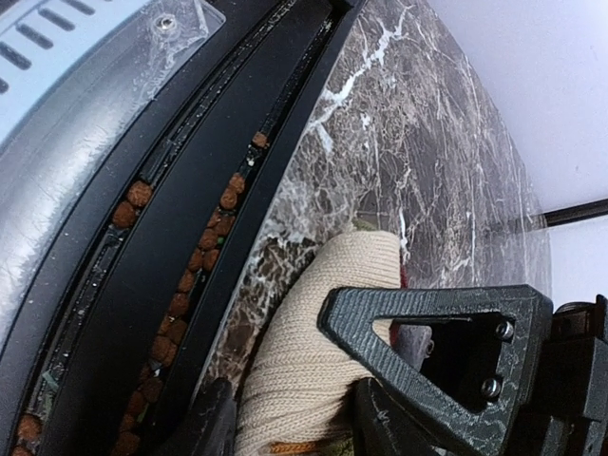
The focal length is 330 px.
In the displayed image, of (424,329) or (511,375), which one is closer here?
(511,375)

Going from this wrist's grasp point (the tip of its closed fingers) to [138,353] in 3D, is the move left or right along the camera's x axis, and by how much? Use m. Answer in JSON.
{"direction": "left", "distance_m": 0.047}

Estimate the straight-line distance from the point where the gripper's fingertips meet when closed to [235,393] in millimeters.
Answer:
23

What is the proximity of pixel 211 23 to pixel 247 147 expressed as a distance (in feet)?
0.193

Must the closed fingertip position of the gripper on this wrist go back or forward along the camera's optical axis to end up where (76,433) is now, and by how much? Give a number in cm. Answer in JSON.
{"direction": "back", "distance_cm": 2.7}

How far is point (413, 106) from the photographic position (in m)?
0.225

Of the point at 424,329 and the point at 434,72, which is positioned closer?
the point at 424,329

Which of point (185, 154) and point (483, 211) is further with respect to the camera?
point (483, 211)

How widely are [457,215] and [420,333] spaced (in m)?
0.111

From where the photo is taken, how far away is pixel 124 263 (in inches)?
3.45

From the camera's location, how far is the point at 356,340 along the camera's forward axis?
0.321ft

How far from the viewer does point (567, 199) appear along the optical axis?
0.599 meters

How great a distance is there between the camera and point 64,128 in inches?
3.04

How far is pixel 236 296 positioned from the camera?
0.359 ft

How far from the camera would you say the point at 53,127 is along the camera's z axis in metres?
0.075

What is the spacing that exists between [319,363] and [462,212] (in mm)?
210

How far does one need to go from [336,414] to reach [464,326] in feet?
0.228

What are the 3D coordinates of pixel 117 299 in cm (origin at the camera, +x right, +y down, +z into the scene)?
(-5.2, 2.1, 8.4)

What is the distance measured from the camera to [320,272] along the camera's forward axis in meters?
0.114

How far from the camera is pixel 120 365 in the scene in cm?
8.0

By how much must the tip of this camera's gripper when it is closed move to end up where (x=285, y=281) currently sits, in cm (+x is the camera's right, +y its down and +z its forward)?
(-0.4, -3.2, 3.0)

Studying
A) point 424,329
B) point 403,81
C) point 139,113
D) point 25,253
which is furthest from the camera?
point 403,81

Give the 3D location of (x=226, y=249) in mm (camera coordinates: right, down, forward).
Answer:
(-24, 7, 110)

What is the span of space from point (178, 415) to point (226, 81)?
0.125 m

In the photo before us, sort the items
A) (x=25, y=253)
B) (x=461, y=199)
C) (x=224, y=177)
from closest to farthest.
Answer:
(x=25, y=253)
(x=224, y=177)
(x=461, y=199)

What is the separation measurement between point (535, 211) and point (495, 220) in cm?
33.5

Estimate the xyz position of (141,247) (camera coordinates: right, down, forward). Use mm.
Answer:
(-47, 6, 92)
